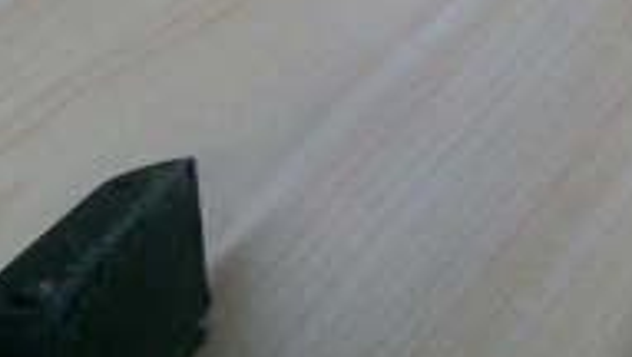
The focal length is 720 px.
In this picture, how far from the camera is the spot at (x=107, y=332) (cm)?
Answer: I'd estimate 7.1 cm.
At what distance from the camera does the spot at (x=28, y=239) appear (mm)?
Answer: Estimated at 115 mm.
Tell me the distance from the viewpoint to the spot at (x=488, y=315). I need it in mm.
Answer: Its depth is about 100 mm.
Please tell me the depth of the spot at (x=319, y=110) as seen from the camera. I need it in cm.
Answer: The spot at (x=319, y=110) sits about 11.9 cm away.
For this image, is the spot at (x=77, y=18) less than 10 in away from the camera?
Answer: yes
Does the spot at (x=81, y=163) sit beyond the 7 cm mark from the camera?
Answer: yes
